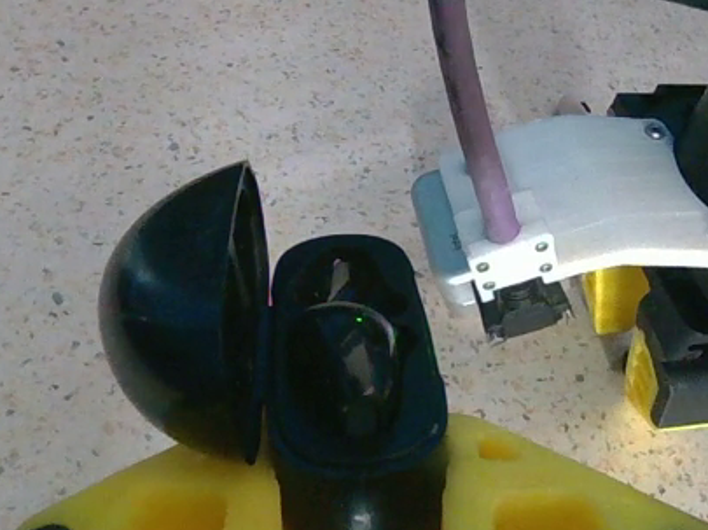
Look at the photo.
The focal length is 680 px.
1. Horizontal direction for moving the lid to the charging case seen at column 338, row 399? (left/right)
right
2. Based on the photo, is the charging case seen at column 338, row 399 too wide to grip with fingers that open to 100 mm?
No.
